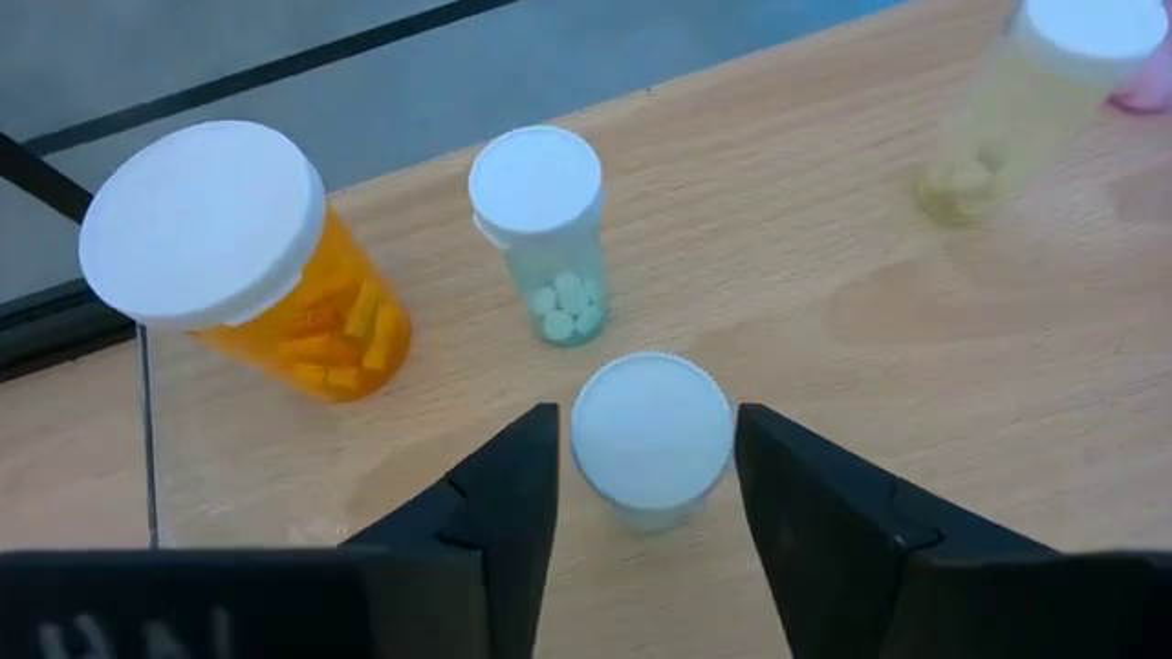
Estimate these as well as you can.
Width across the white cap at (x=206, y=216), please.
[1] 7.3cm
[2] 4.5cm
2
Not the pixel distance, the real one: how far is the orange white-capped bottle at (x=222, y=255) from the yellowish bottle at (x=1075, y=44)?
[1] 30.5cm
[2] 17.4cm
2
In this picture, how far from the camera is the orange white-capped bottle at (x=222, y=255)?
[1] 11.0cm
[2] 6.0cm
1
